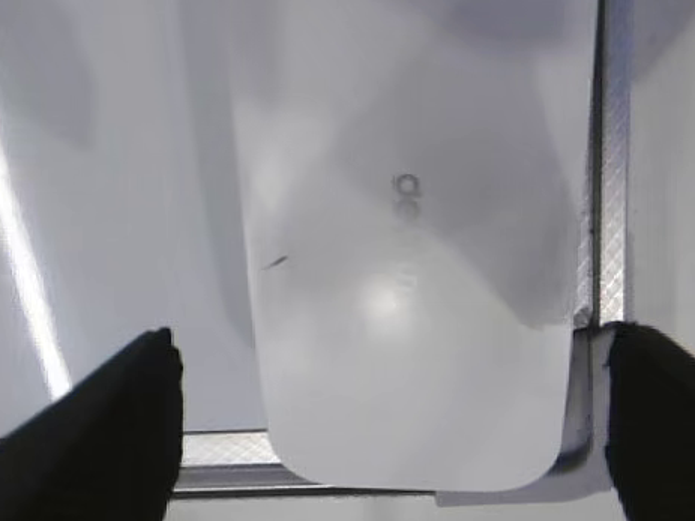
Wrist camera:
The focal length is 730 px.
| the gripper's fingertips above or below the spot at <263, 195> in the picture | Below. |
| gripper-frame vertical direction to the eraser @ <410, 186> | Up. |
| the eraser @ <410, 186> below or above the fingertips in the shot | Above. |
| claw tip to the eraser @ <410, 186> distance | 0.035 meters. |
